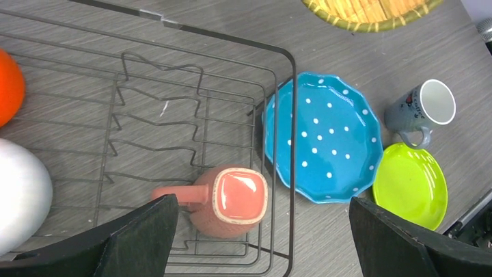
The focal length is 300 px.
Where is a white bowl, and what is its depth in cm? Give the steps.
Position in the image: (15, 185)
Edge pixels: (15, 143), (15, 247)
Apparent size = 247 - 143 = 104 px
True size ~ 9.7 cm
Depth = focal length * true size / apparent size = 300 * 9.7 / 104 = 28.0 cm
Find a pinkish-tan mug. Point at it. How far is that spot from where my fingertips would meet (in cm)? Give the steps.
Where the fingertips would meet: pixel (261, 201), depth ~ 14.9 cm
Pinkish-tan mug: pixel (224, 200), depth ~ 25.5 cm
Ahead = object depth - fingertip depth = 25.5 - 14.9 = 10.6 cm
Right of the fingertips ~ -3.4 cm
Down from the fingertips ~ 1.2 cm
Total distance = sqrt(ahead**2 + right**2 + down**2) = sqrt(10.6**2 + (-3.4)**2 + 1.2**2) = 11.2 cm
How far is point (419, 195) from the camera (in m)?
0.49
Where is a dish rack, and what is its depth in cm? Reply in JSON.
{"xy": [143, 106], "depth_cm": 37.3}
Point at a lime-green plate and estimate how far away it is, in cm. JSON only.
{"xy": [409, 186], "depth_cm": 48.4}
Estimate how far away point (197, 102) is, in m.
0.40
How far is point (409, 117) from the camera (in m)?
0.44
